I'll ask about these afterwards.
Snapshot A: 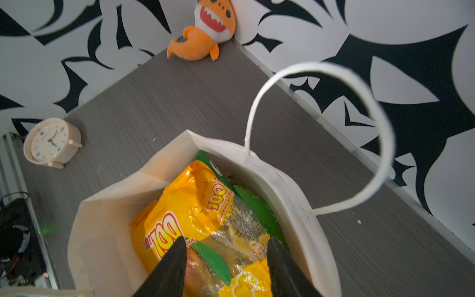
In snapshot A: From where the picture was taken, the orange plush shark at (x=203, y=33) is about 485 millimeters away.
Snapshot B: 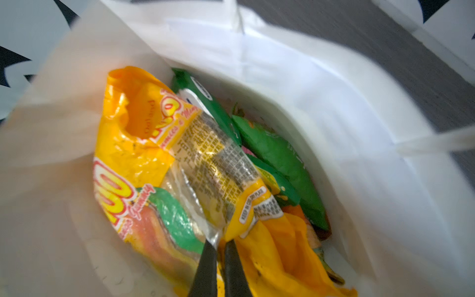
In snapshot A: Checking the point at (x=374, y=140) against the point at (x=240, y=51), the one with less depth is the point at (x=374, y=140).
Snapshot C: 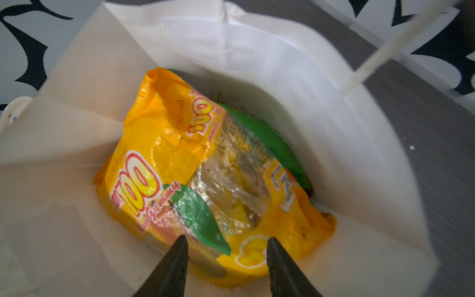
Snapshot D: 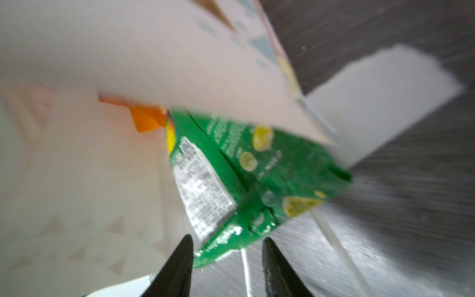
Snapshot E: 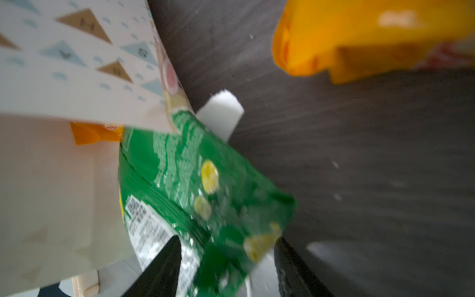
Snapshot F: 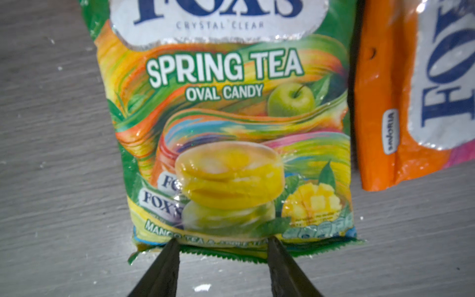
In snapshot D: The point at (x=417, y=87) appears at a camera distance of 69 millimeters.
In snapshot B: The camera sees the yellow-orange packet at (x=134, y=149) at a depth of 89 millimeters.
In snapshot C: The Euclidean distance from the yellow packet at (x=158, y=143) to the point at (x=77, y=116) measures 69 millimeters.
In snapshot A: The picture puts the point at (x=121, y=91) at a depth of 523 millimeters.
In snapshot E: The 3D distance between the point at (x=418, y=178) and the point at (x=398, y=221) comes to 17 millimeters.
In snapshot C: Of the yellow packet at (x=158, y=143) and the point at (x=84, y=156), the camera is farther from the point at (x=84, y=156).
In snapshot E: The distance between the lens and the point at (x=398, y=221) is 66 millimeters.
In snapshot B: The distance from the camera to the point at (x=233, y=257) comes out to 76 millimeters.
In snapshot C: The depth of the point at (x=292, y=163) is 169 millimeters.
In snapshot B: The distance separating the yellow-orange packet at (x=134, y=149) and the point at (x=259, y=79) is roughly 75 millimeters.
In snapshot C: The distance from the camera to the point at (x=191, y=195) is 106 millimeters.
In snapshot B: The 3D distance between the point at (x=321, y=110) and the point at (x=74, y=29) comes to 114 millimeters.
